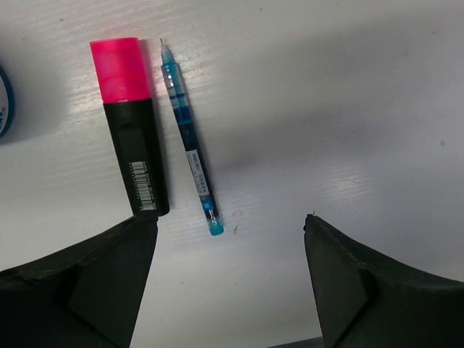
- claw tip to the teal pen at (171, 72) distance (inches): 3.6
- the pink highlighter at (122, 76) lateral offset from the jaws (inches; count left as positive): 2.3
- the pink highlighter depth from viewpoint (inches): 6.5
